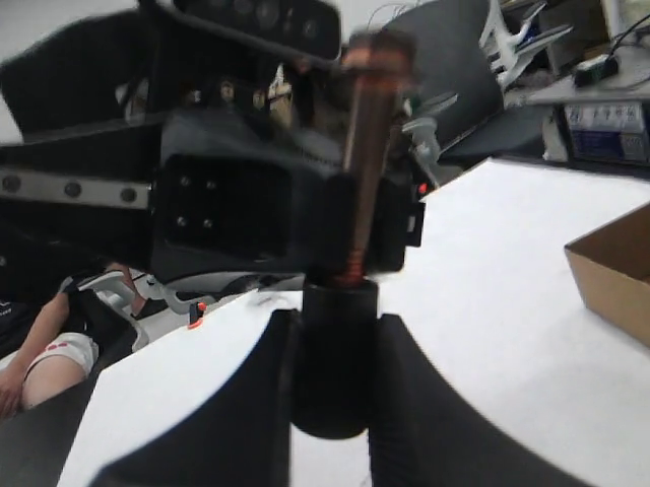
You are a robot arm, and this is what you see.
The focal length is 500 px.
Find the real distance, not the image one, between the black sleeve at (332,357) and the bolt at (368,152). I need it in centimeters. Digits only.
4.6

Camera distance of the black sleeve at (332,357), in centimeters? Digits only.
10.9

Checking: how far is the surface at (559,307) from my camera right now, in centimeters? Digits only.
36.1

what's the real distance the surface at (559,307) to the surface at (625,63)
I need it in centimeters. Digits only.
40.6

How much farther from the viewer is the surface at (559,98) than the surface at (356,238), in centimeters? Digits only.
54.0

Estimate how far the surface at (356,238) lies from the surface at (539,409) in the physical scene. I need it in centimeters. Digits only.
23.5

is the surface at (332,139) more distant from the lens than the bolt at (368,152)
yep

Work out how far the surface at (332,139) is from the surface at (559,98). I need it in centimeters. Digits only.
62.0

